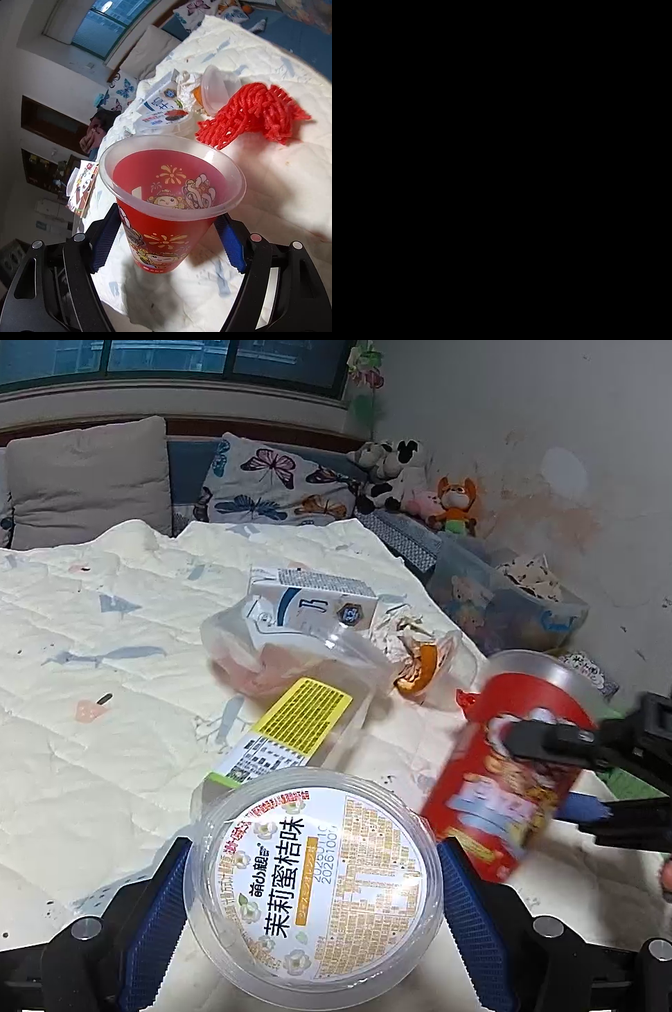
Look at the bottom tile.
Distance between the milk carton @ (315, 601) and the cream quilt @ (4, 695) please
[cm] Digits only.
26.2
what is distance of the milk carton @ (315, 601) to the camera
[cm] Digits only.
34.7
What is the Euclidean distance between pixel (504, 605) and the yellow label @ (301, 722) in cm? Digits only.
97.2
Depth check: is the cream quilt @ (4, 695) in front of the red cartoon-printed cup @ (495, 791) from the camera's point of view?
No.
Which is closer to the camera if you compare the yellow label @ (301, 722) and pixel (47, 569)?
yellow label @ (301, 722)
